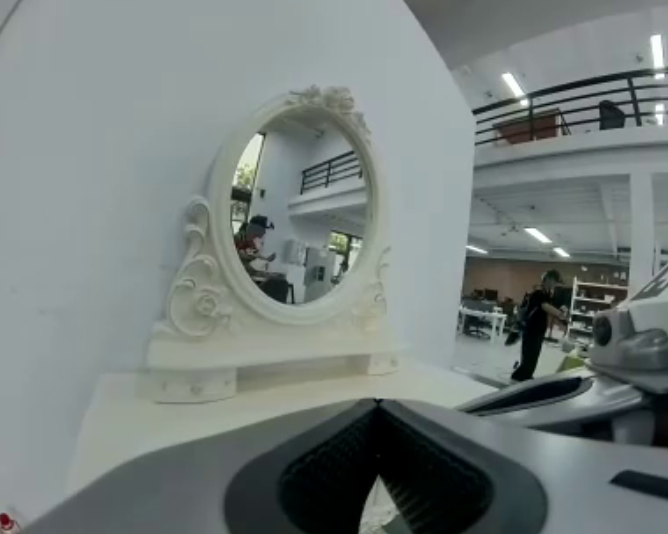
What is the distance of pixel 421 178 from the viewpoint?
1.000m

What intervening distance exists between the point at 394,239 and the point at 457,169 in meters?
0.595

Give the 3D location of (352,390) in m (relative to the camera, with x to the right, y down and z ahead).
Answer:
(0.040, 0.319, 0.645)

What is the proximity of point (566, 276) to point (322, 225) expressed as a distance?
25.325ft

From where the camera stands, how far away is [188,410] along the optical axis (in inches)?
18.18

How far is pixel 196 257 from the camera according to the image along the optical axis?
1.911 ft

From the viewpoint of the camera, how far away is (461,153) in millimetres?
1178

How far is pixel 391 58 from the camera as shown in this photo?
2.918ft

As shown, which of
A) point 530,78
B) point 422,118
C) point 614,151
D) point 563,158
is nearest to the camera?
point 422,118

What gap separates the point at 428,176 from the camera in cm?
102.8

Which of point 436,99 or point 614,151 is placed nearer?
point 436,99

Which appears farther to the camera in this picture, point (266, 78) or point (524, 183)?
point (524, 183)

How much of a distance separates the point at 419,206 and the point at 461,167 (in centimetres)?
43.1

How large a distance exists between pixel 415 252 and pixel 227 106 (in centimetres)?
79.7

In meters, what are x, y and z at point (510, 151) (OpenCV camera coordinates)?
(2.045, -1.400, 2.548)

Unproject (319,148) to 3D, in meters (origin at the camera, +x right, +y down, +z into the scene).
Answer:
(-0.054, -0.365, 0.784)

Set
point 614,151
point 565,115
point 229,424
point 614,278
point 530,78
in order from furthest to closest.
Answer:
point 614,278 → point 530,78 → point 565,115 → point 614,151 → point 229,424

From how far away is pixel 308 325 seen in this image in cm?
74.4

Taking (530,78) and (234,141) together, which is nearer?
(234,141)

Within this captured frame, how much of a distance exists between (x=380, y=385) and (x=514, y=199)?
4216 mm

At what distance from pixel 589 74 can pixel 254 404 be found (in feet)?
20.580

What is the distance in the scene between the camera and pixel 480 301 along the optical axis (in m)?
5.450

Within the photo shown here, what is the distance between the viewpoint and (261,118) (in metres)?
0.619
